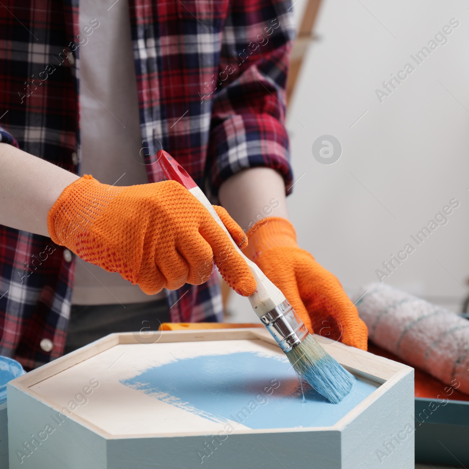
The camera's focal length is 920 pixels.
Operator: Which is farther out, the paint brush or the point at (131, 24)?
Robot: The point at (131, 24)
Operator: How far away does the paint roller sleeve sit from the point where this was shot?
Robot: Approximately 885 mm
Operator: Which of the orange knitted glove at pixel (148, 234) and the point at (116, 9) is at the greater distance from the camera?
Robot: The point at (116, 9)
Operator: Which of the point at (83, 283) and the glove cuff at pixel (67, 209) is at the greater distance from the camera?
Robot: The point at (83, 283)
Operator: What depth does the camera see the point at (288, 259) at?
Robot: Approximately 856 mm
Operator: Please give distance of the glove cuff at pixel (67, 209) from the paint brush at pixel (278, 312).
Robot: Approximately 186 mm
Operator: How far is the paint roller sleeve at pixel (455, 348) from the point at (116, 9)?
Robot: Approximately 487 mm
